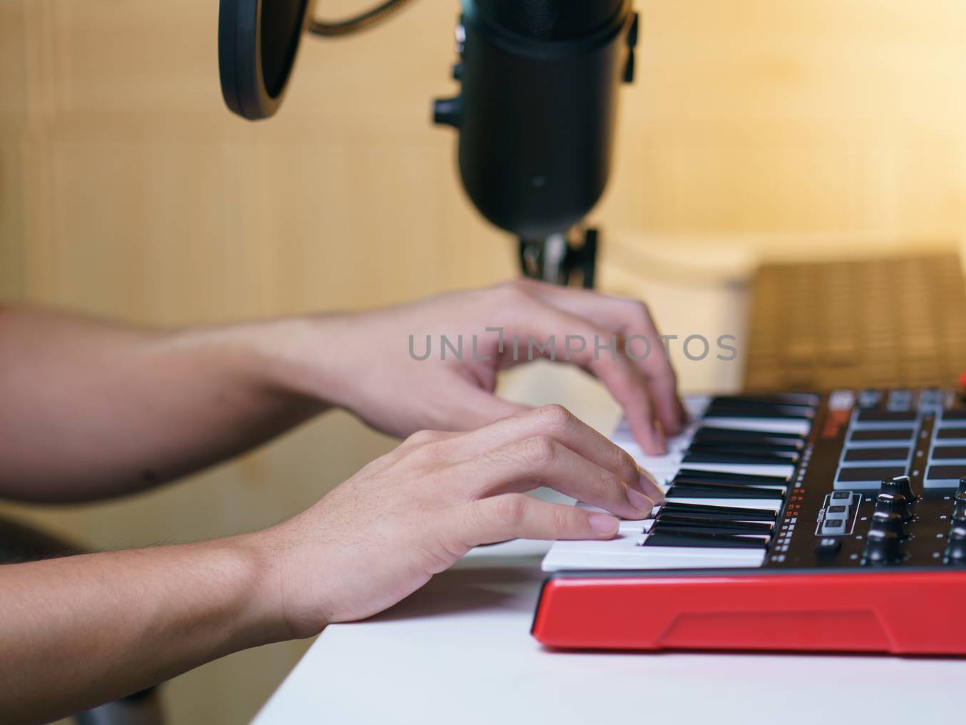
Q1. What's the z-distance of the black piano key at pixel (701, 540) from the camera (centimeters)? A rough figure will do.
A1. Approximately 68cm.

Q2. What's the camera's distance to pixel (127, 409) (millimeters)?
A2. Roughly 1005mm from the viewpoint.

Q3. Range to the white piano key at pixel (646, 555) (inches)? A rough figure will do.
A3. Looks like 26in.

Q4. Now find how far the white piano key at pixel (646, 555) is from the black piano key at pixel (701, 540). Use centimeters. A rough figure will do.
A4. I get 2cm.

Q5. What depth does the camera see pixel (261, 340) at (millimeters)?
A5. About 959mm from the camera.

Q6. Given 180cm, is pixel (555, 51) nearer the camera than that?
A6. yes

